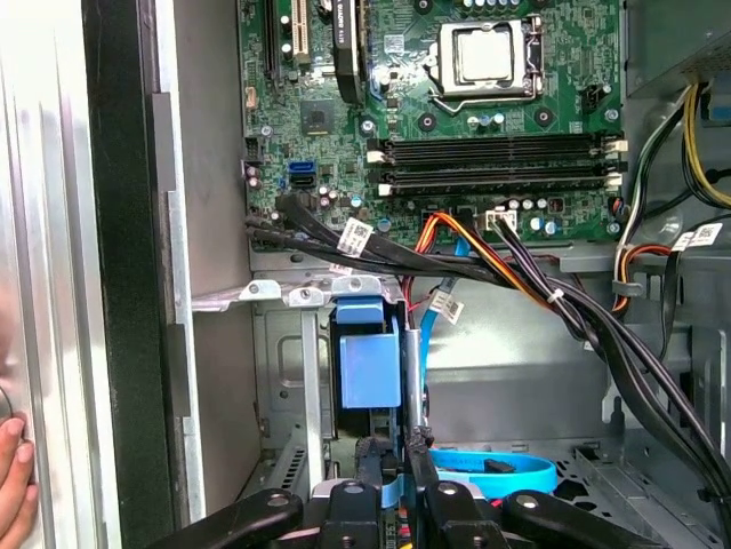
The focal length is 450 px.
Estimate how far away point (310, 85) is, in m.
0.29
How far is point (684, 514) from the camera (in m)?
0.24
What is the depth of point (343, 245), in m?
0.23
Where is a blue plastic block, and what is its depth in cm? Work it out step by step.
Location: (369, 357)
Endpoints: (368, 335), (371, 407)
Size in the image = sqrt((371 - 368)^2 + (407 - 335)^2) = 72 px
True size ≈ 2.6 cm
Depth = focal length * true size / size in the image = 450 * 2.6 / 72 = 16.2 cm
